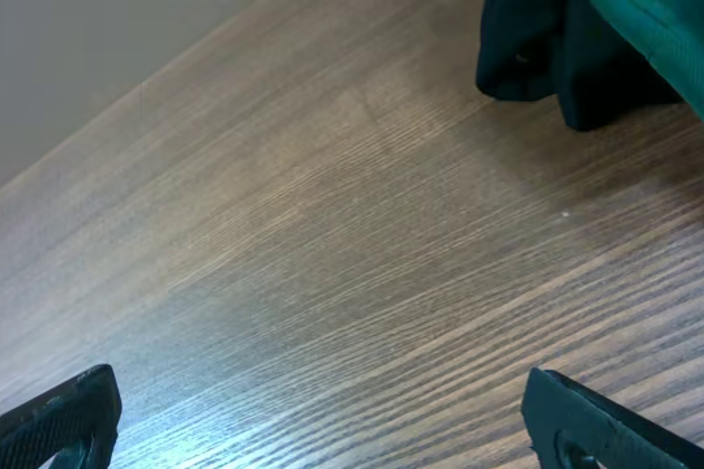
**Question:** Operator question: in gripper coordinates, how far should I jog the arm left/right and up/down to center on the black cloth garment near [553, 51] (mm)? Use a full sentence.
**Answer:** Aligning the claw with the black cloth garment near [553, 51] in gripper coordinates takes 116 millimeters right and 67 millimeters up.

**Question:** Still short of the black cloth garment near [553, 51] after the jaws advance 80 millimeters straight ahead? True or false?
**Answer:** true

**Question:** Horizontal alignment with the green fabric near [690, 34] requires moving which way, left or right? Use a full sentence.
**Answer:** Compared with the jaws, the green fabric near [690, 34] is off to the right.

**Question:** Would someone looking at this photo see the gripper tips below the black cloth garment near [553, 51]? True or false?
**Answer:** True.

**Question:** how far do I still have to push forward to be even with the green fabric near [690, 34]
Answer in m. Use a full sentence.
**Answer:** The remaining forward travel before the fingers are even with the green fabric near [690, 34] is 0.085 meters.

